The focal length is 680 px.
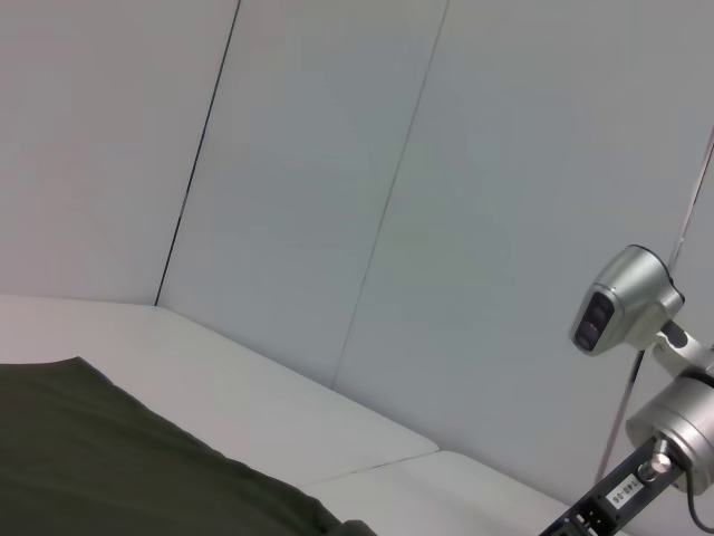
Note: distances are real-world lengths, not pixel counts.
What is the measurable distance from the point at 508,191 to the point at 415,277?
0.533ft

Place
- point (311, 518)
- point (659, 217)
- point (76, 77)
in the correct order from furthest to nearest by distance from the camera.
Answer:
1. point (76, 77)
2. point (659, 217)
3. point (311, 518)

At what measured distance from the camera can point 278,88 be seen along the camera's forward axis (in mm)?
1042

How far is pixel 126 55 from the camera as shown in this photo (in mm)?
969

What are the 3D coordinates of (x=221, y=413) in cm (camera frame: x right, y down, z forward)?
(-13.3, 14.8, 70.8)

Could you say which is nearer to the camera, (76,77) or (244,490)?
(244,490)

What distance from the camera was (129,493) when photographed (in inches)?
19.06

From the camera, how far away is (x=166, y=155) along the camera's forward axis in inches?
41.98

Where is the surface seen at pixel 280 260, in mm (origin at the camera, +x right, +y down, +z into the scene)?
(-103, -16, 1017)

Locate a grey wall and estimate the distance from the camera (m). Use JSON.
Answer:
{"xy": [336, 168], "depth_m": 0.976}

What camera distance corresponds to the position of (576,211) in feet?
2.580

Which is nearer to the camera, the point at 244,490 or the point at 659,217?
the point at 244,490

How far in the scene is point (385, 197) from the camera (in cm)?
92.8

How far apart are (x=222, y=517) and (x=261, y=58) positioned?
2.520ft

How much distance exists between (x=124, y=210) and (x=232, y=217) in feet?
0.526

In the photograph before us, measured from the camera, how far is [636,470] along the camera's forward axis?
48.7 centimetres

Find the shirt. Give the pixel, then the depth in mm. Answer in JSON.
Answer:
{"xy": [102, 458], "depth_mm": 525}

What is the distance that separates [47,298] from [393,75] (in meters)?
0.574

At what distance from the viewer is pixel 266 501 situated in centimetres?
52.5
